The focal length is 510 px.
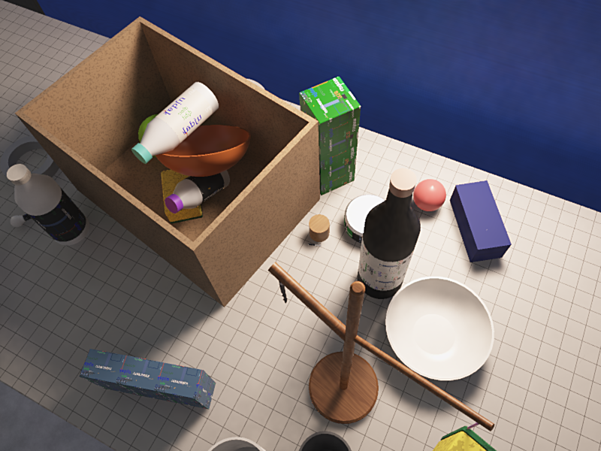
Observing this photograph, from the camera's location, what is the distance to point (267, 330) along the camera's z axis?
2.688ft

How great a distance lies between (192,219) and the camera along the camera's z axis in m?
0.917

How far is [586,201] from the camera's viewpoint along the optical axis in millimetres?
1020

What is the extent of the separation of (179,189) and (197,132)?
0.134 metres

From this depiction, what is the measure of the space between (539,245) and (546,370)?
0.698 ft

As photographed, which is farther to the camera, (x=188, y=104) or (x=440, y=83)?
(x=440, y=83)

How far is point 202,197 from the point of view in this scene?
0.859m

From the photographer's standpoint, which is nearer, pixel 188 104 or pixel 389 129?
pixel 188 104

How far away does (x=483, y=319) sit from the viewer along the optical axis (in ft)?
2.546

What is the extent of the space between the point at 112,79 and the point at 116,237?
0.276 metres

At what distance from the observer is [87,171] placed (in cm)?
72.6

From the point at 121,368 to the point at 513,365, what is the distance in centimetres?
57.9

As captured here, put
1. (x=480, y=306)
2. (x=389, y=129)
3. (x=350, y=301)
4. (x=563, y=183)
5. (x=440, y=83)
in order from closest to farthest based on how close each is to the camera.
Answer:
(x=350, y=301), (x=480, y=306), (x=440, y=83), (x=563, y=183), (x=389, y=129)

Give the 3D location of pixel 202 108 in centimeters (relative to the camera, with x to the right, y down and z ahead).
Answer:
(-15.4, -18.4, 79.9)

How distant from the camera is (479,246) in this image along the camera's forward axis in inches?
32.10

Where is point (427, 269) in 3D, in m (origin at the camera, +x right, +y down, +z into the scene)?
(0.213, 0.074, 0.856)

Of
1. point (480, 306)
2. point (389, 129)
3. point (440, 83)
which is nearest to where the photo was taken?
point (480, 306)

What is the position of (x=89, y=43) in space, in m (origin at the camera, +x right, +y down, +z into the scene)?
(-0.479, -0.413, 1.152)

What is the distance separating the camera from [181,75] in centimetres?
90.4

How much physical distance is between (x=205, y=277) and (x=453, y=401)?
1.365ft

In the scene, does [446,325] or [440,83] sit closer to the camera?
[446,325]

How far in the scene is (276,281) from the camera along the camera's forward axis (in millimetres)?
858

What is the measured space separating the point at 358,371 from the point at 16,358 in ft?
1.792
